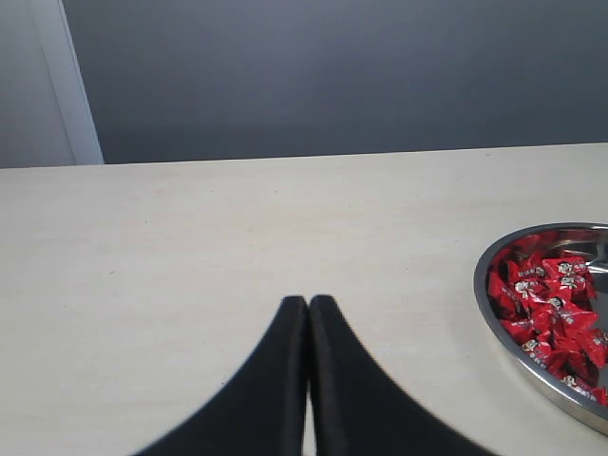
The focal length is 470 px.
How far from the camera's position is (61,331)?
1.310 feet

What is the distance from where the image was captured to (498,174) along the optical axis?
0.65 metres

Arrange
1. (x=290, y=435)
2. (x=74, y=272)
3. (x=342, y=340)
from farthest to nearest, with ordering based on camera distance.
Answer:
1. (x=74, y=272)
2. (x=342, y=340)
3. (x=290, y=435)

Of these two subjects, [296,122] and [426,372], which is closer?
[426,372]

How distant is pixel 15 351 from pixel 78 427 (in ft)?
0.35

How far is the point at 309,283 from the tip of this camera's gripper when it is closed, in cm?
33.3

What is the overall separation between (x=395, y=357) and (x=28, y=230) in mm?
430

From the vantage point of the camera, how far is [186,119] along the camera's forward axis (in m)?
0.92

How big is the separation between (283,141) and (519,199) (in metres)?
0.50

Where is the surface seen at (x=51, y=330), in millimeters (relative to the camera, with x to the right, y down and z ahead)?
(-212, 104, 399)

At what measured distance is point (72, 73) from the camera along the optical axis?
2.740 feet

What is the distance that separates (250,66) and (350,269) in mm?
535

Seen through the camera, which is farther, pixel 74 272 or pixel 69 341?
pixel 74 272

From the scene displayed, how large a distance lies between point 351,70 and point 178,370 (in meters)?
0.69

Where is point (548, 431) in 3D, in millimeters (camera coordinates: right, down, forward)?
(161, 147, 308)

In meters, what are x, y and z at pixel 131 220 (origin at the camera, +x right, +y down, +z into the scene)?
(-0.201, 0.016, 0.554)

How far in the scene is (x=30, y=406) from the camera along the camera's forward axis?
33.4 cm

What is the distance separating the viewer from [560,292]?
402mm

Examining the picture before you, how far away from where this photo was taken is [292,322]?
3.91 inches

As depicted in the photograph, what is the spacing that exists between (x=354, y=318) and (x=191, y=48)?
63.1cm

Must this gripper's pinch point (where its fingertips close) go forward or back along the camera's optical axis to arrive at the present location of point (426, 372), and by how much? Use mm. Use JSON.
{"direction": "forward", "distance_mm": 238}

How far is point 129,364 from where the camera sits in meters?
0.37

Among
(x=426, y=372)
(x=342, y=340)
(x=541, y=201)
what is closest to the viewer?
(x=342, y=340)

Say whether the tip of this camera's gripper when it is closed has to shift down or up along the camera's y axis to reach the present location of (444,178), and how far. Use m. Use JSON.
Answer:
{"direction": "up", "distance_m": 0.071}

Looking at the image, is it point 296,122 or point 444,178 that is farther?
point 296,122

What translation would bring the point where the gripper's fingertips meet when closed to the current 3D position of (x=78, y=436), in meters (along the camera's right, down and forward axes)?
(-0.149, 0.120, 0.192)

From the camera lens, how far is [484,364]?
0.36 meters
